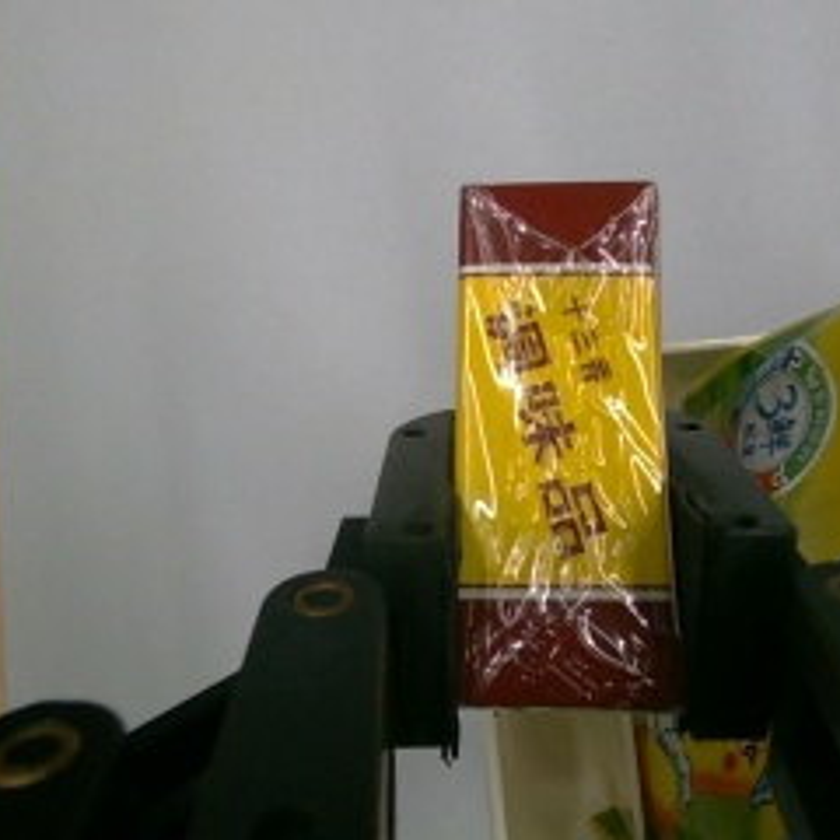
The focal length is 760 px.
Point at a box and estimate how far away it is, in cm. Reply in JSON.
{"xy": [561, 442], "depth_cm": 8.9}
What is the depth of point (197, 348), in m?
0.266
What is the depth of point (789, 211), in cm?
29.4
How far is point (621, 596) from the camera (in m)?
0.085
